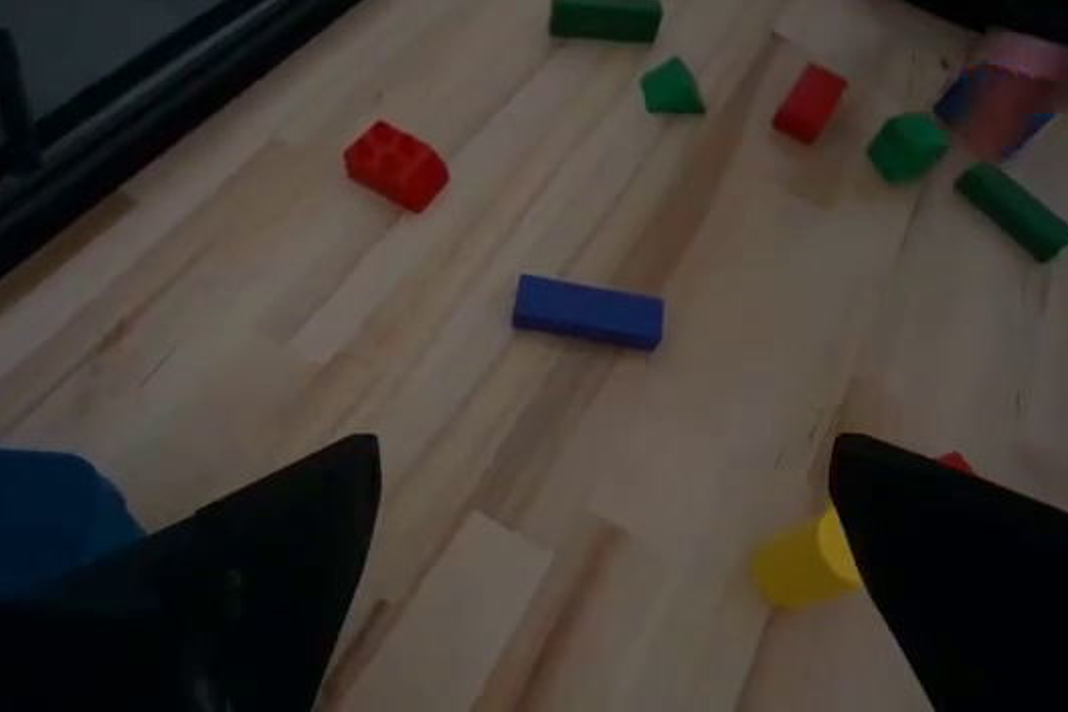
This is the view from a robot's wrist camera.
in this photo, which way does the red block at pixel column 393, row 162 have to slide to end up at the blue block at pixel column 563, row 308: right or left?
right

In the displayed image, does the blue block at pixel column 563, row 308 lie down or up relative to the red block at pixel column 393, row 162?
down

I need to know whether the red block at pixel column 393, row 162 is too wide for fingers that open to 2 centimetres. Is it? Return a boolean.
true

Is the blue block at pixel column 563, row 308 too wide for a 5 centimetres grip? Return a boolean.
false

